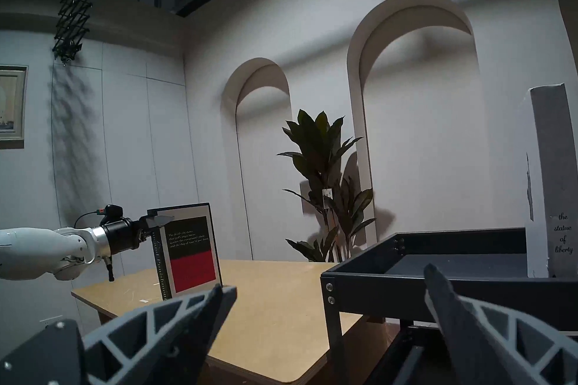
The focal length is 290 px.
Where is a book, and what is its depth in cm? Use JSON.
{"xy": [184, 245], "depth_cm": 76.1}
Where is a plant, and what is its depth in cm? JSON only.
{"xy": [317, 161], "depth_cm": 176.5}
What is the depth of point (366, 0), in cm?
171.5
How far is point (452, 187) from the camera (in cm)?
177.7
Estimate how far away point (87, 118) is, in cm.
186.7
